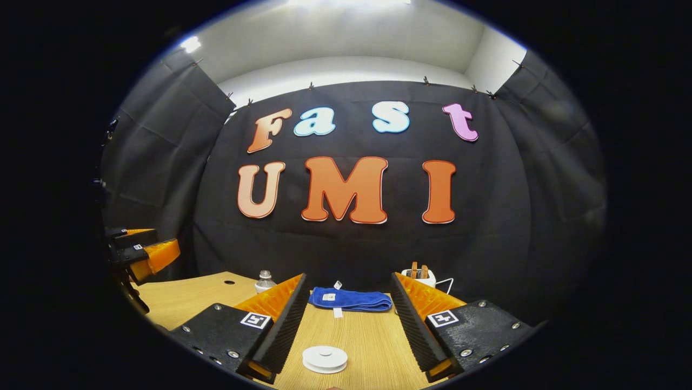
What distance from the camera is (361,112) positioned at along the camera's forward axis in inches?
31.65

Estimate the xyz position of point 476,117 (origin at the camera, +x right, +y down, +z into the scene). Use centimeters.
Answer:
(74.1, -53.5, 67.3)

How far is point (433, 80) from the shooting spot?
828 mm

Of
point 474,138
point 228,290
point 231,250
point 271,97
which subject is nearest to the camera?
point 228,290

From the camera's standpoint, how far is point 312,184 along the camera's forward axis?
74.8 cm

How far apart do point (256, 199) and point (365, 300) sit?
27.83 inches

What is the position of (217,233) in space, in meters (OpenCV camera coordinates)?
(-0.740, 0.217, 0.761)

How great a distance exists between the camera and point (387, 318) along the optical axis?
0.441 meters

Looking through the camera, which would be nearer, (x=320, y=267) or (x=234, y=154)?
(x=320, y=267)

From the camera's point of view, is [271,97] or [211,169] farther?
[271,97]

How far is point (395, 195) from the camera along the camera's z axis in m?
0.677

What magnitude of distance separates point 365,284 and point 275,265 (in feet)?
1.404

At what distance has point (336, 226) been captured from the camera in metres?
0.707

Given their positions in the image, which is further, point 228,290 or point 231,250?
point 231,250

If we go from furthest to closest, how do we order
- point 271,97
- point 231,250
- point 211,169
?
point 271,97 → point 211,169 → point 231,250

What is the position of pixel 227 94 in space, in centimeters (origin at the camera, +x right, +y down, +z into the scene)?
(-110.9, -110.1, 100.7)

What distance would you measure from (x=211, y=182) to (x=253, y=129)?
0.467 metres

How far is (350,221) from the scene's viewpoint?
701mm

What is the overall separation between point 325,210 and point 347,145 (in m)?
0.347

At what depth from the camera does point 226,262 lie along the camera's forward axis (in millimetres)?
728

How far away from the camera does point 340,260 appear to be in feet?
2.267

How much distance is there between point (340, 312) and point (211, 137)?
1406 mm

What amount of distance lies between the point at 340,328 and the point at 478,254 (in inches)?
25.48
